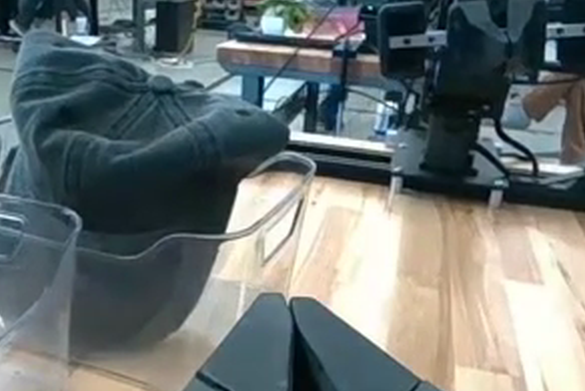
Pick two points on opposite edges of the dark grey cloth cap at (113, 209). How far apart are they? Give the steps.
Actual span ~ 17.6 cm
Edges: (70, 335), (160, 77)
Apparent span = sqrt((160 - 70)**2 + (335 - 77)**2) = 273 px
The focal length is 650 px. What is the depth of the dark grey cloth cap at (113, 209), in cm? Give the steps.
Distance = focal length * actual span / apparent span = 650 * 17.6 / 273 = 41.9 cm
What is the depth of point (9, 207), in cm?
40.7
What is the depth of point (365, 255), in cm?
54.1
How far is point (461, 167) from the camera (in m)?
0.708
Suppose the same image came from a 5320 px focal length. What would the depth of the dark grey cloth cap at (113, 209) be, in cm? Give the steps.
Distance = focal length * actual span / apparent span = 5320 * 17.6 / 273 = 343.0 cm
